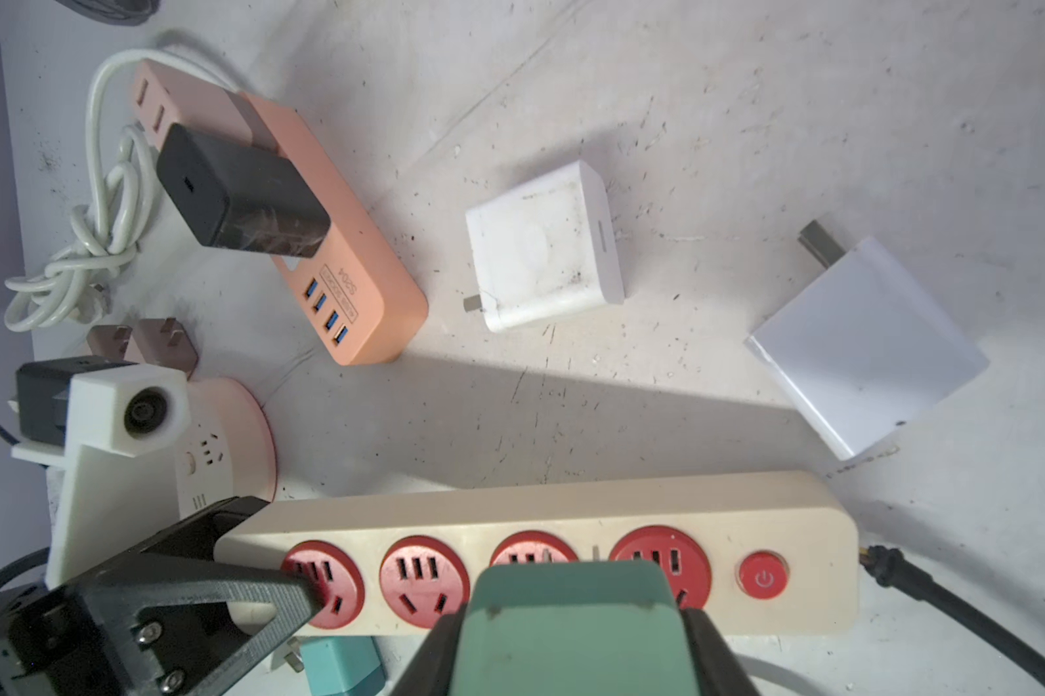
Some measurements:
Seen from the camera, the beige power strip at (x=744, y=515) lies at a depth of 136 mm.
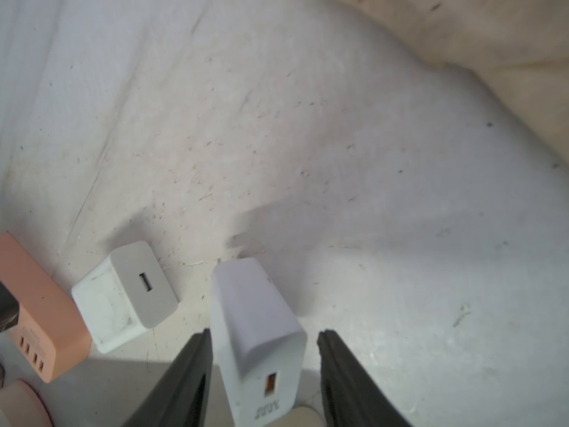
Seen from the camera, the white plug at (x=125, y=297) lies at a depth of 153 mm.
